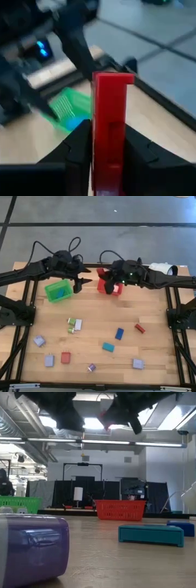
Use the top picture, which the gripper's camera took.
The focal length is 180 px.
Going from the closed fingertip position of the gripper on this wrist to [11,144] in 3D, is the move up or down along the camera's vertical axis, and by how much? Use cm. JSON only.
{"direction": "down", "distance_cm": 11.0}

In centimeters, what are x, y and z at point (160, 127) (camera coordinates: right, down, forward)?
(14.7, 7.0, 43.0)

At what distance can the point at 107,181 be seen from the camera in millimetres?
81

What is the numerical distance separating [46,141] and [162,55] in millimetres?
1938

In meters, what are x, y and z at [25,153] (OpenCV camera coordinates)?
(-0.187, 0.144, 0.446)

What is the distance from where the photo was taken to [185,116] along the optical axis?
0.428 metres

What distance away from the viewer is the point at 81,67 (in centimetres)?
16.8

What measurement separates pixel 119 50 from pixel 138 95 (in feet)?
6.338

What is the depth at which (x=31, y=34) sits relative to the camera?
164 millimetres

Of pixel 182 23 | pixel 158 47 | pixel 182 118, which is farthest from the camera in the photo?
pixel 182 23

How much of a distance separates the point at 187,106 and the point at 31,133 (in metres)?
1.366

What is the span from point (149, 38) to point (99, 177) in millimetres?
2571

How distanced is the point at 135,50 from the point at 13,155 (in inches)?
82.33

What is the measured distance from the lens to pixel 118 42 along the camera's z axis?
2.505 meters

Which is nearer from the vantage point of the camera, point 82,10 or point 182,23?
point 82,10

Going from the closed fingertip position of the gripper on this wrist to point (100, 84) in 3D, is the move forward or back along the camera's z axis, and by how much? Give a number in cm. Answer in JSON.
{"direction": "back", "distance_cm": 3.5}

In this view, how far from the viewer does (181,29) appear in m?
2.408

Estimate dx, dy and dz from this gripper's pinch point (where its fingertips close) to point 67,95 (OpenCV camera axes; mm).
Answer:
(-94, -25, 399)

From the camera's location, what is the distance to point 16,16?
0.149 m

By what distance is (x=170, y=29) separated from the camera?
2.485 metres

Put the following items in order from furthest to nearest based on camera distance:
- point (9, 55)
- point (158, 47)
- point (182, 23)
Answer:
point (182, 23)
point (158, 47)
point (9, 55)

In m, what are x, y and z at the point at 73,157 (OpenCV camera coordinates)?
(-0.009, 0.021, 0.061)

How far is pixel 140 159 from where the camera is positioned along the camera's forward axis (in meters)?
0.064

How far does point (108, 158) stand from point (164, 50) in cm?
227.5

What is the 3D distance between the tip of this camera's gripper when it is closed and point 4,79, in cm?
9.0

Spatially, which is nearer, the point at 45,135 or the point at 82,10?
the point at 82,10

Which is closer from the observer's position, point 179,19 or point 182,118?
point 182,118
